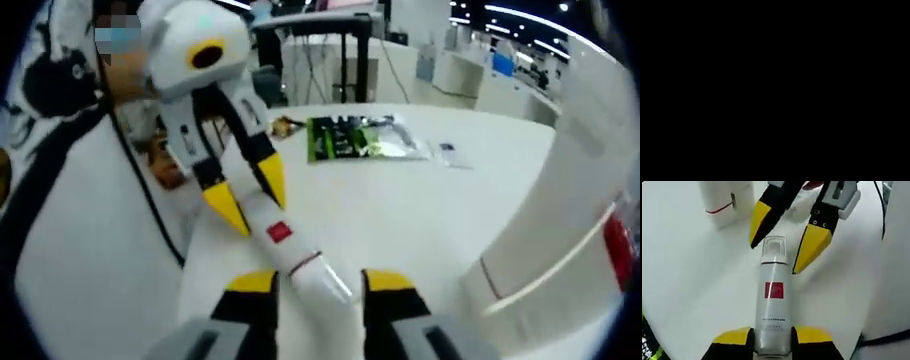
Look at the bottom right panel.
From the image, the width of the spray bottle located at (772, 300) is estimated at 2.6 centimeters.
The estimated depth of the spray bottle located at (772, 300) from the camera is 11.4 centimeters.
